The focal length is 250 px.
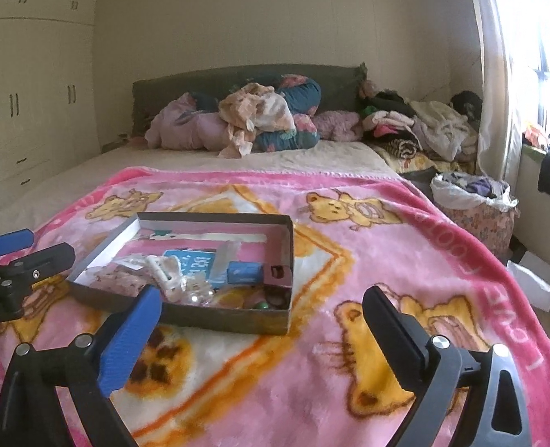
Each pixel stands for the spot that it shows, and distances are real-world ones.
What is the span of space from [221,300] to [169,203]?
1.264ft

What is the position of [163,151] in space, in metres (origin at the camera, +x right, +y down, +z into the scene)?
(-0.692, -0.453, 1.417)

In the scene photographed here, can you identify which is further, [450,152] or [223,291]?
[450,152]

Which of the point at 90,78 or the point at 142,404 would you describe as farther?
the point at 90,78

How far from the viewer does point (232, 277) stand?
28.0 cm

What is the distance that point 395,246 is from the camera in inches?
15.83

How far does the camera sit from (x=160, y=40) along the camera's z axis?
6.024ft

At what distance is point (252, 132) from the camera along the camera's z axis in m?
1.194

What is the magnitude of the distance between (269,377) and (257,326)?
0.057 meters

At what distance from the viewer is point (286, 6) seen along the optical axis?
5.386 feet

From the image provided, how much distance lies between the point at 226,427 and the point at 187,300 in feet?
0.499

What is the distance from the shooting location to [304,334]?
247mm

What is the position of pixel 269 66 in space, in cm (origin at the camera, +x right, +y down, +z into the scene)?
(-3.3, -133.4, 184.0)

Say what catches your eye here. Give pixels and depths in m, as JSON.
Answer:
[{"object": "lined basket", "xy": [473, 204], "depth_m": 0.955}, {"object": "pink blanket", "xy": [346, 358], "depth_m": 0.210}, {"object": "maroon clip", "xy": [278, 275], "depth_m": 0.276}]

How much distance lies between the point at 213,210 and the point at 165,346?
35.7cm

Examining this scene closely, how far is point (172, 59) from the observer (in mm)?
1928

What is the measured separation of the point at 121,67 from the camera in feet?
6.421

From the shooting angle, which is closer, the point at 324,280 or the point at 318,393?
the point at 318,393
